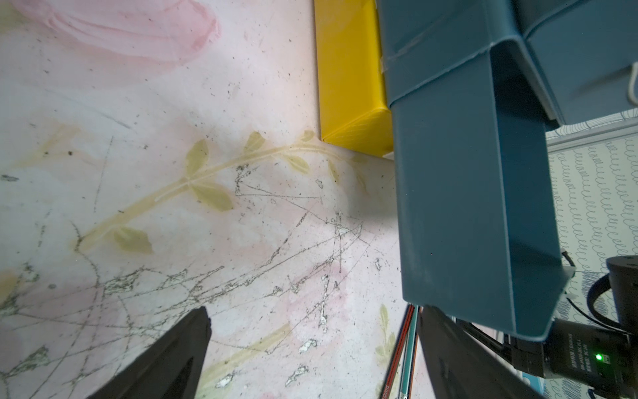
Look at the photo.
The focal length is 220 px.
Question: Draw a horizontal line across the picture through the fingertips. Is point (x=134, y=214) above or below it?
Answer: above

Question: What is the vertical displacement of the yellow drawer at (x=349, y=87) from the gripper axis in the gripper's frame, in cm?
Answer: up 7.8 cm

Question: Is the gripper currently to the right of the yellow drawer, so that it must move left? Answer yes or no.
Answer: no

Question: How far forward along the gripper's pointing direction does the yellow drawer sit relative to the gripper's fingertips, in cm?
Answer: 14.7 cm

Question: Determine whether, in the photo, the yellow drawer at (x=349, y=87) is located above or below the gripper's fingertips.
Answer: above

